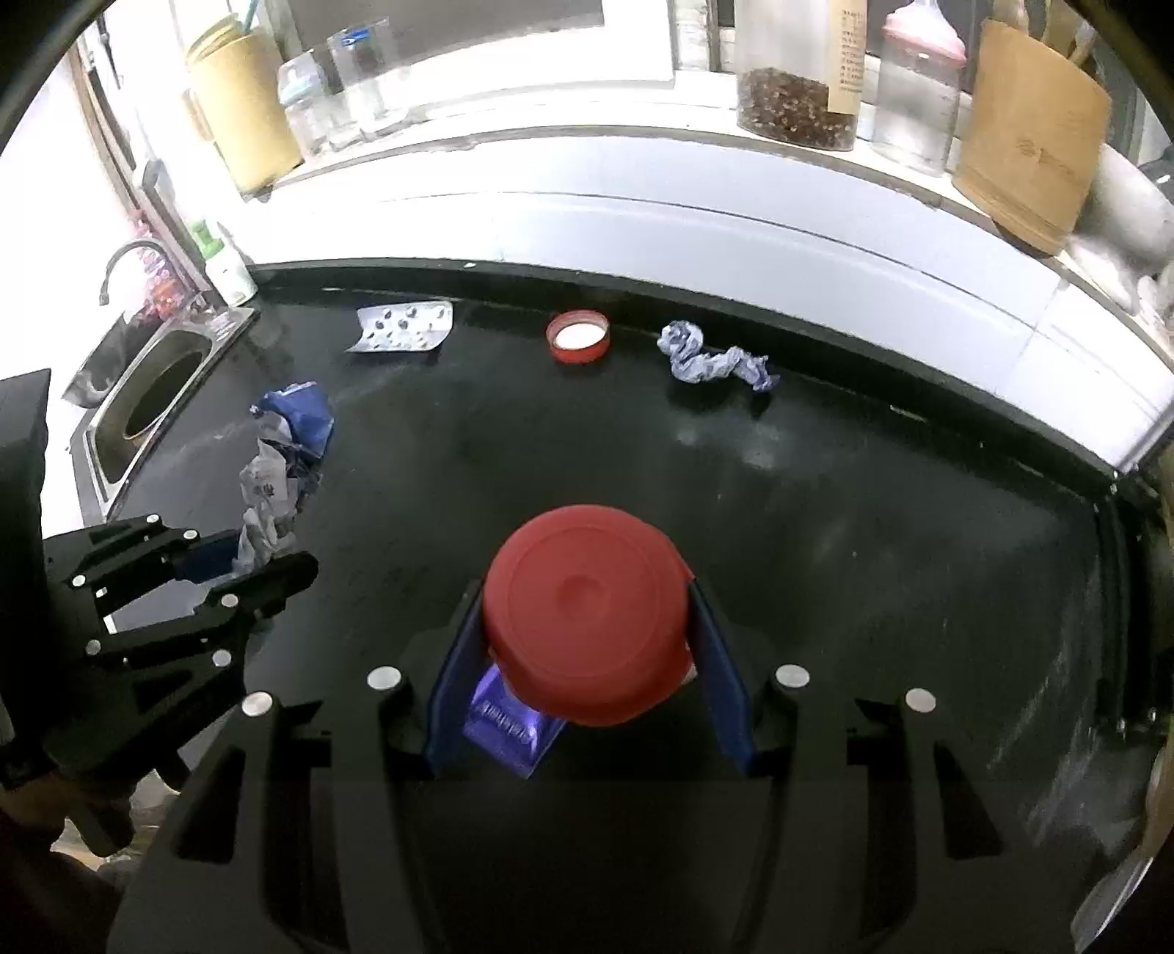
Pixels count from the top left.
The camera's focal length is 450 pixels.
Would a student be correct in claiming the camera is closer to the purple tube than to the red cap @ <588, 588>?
no
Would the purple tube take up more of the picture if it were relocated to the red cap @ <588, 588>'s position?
yes
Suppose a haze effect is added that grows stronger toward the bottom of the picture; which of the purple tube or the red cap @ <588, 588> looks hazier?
the purple tube
